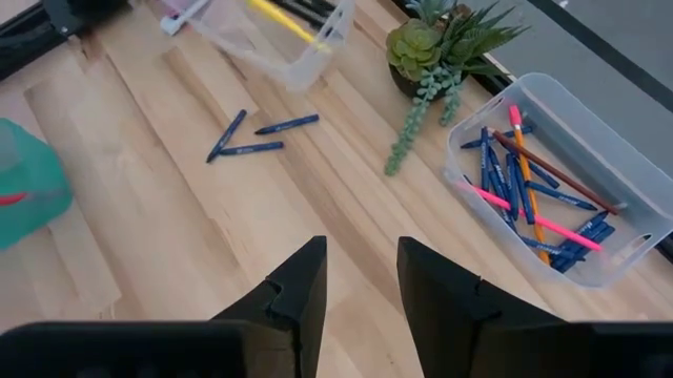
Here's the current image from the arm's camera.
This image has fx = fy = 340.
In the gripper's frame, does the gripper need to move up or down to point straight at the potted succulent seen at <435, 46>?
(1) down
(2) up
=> 2
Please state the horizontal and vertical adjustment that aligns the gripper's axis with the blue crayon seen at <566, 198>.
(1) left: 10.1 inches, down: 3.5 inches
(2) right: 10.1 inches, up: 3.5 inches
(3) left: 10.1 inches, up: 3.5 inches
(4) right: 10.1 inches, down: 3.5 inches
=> 4
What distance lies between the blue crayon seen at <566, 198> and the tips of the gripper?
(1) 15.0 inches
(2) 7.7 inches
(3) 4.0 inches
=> 1
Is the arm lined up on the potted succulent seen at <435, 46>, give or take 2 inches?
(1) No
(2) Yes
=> 1
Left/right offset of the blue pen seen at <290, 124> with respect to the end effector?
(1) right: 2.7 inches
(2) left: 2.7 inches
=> 2
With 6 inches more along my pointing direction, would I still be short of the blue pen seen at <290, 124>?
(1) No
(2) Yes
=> 2
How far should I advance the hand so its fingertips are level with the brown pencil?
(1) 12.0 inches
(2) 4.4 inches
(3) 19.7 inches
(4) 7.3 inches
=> 1
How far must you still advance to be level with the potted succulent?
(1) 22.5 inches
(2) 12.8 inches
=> 2
